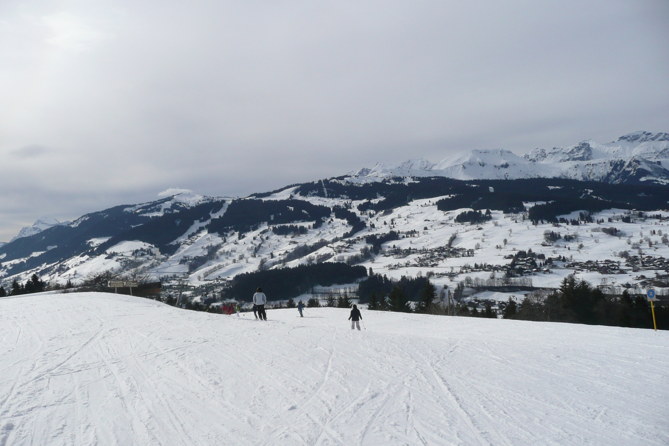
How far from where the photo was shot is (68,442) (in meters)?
5.29

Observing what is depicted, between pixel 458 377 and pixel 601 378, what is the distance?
3.62 meters

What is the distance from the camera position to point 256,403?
22.8ft

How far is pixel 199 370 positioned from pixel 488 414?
22.5 ft

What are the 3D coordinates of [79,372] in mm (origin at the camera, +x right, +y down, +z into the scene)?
(-6270, 3677, 8461)

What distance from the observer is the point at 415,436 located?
18.6 feet

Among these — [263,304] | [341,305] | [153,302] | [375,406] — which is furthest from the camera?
[341,305]

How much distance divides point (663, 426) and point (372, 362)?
20.1 ft

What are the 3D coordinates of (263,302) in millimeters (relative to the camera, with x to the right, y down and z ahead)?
(-4311, 4858, 20953)

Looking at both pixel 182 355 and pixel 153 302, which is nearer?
pixel 182 355

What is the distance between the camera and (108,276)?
57.0 m

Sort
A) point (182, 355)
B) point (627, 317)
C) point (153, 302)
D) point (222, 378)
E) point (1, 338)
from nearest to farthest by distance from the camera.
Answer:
1. point (222, 378)
2. point (182, 355)
3. point (1, 338)
4. point (153, 302)
5. point (627, 317)

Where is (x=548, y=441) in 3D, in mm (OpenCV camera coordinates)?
(3451, 3522, 5547)

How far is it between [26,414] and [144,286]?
190 ft

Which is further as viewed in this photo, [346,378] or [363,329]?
[363,329]

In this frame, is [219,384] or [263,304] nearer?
[219,384]

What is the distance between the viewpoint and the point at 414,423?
6.12m

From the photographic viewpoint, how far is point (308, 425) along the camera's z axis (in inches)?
236

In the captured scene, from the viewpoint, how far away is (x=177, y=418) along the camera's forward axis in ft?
20.4

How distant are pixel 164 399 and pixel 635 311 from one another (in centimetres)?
4931

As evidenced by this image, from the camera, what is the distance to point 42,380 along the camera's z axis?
7.82 m

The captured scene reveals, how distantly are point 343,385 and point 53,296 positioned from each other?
95.1 ft

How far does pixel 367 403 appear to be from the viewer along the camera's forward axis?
23.0ft
